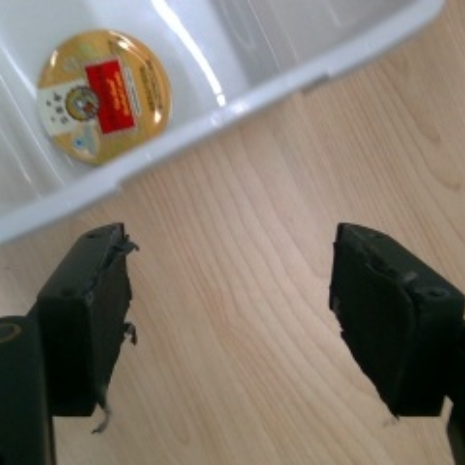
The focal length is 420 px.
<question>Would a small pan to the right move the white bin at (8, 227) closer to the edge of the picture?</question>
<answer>Yes.</answer>
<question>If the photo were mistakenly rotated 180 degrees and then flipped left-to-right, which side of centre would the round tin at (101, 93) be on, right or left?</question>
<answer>Left.</answer>
